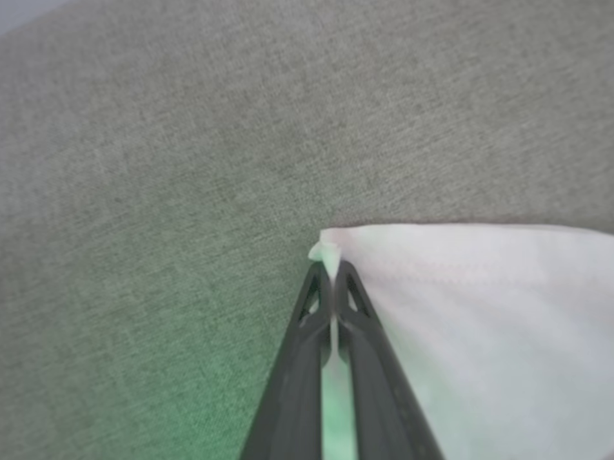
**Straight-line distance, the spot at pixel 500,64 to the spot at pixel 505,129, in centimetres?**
~2.4 centimetres

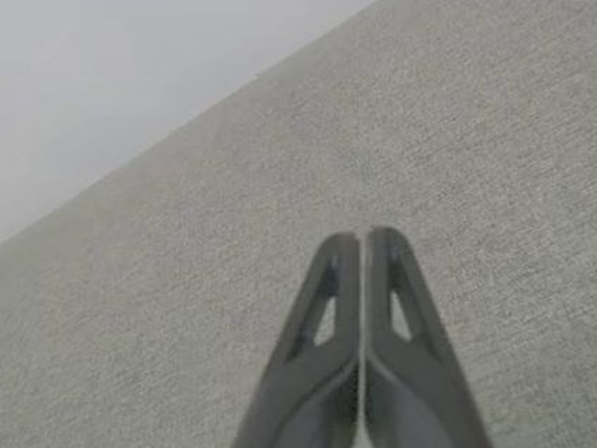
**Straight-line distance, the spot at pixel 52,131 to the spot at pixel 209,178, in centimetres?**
~32.6 centimetres

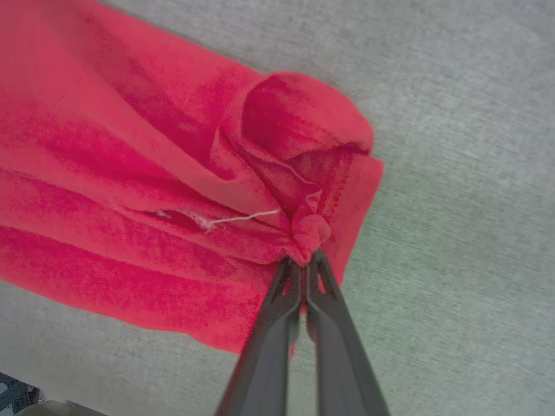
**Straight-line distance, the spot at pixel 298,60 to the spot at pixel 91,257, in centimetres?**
~12.2 centimetres

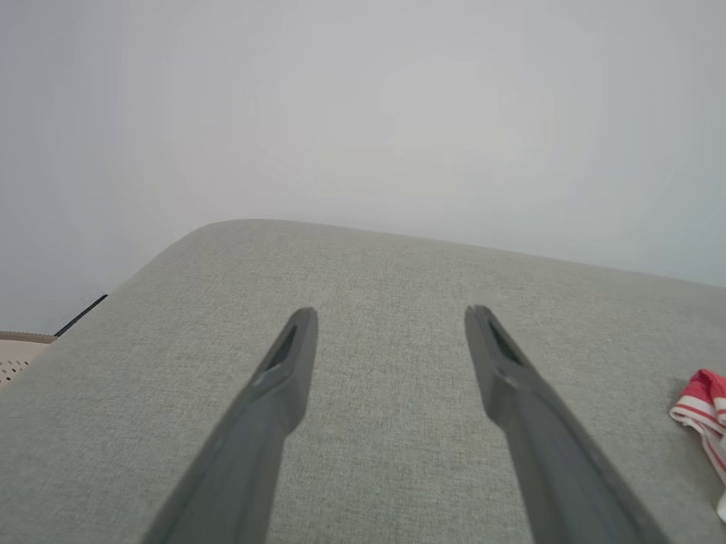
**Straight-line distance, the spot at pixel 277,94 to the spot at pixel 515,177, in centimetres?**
~33.6 centimetres

